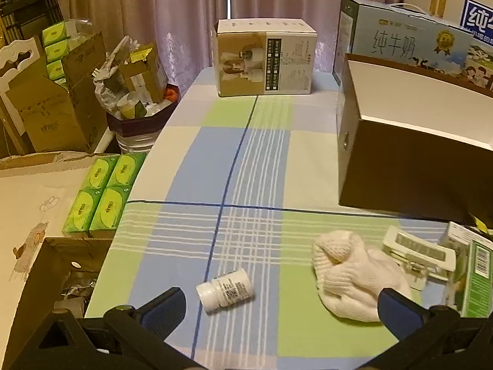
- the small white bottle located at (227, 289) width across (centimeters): 2.7
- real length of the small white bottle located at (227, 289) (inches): 1.9
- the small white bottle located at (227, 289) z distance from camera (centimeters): 24.7
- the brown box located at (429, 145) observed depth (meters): 0.272
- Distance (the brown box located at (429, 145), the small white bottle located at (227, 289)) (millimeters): 242
